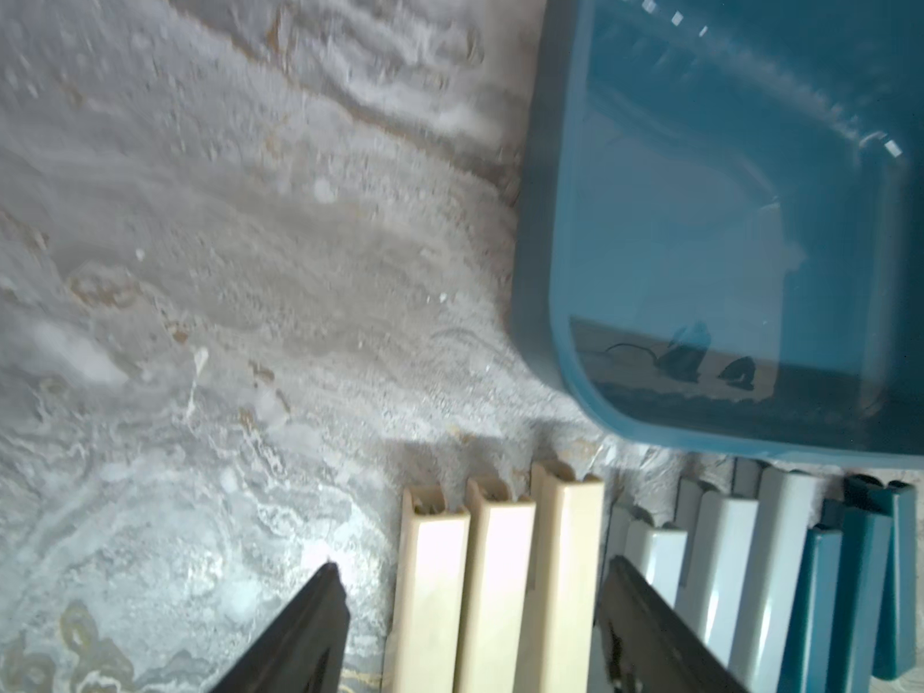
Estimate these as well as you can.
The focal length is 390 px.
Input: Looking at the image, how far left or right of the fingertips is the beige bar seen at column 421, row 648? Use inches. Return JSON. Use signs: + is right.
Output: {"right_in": -0.9}
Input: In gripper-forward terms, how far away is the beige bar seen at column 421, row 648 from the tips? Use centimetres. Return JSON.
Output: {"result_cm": 3.2}
